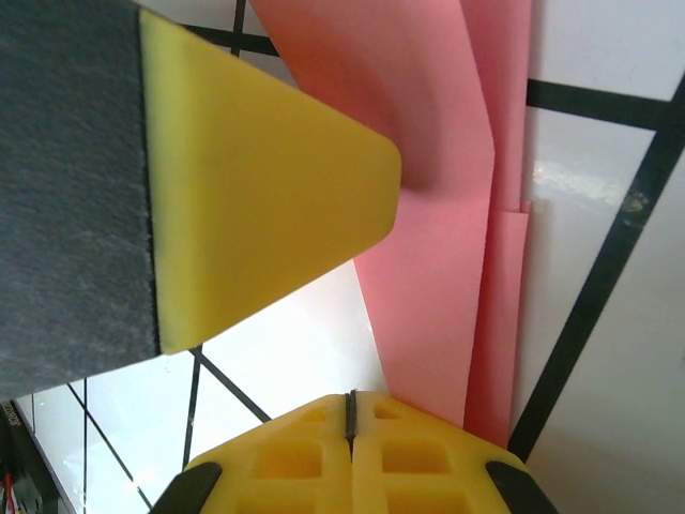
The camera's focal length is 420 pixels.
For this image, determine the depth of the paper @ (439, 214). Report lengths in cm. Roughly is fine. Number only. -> 8
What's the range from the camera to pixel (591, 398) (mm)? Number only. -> 68
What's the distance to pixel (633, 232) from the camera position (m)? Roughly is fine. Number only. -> 0.06
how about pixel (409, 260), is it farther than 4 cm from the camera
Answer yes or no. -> Yes.
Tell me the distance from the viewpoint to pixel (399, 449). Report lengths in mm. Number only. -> 71
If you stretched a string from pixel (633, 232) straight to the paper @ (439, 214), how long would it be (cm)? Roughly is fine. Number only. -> 3
